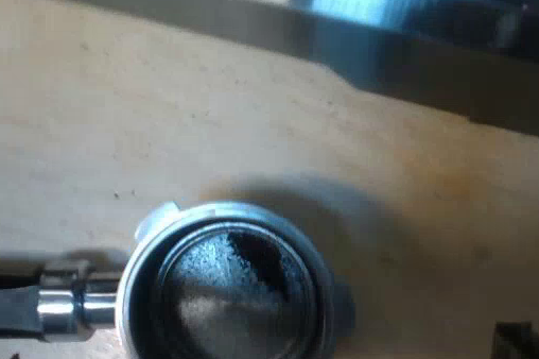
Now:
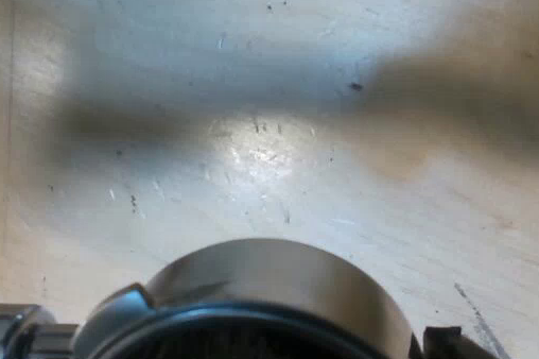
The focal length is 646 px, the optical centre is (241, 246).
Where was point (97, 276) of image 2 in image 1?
out of view
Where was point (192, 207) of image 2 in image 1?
out of view
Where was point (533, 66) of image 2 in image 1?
[392, 271]
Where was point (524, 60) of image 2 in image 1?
[383, 263]
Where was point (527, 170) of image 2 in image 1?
out of view
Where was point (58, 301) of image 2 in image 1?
out of view
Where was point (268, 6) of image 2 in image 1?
[114, 194]
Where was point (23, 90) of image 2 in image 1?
out of view
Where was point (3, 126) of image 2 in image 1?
out of view
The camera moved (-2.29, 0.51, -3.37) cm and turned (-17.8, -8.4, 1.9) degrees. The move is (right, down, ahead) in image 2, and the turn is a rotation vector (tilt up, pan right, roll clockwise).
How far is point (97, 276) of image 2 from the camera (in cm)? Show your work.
In image 1: out of view, so can't triangulate
Depth ~ 30.6 cm
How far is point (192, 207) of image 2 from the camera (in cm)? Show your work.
In image 1: out of view, so can't triangulate
Depth ~ 27.8 cm
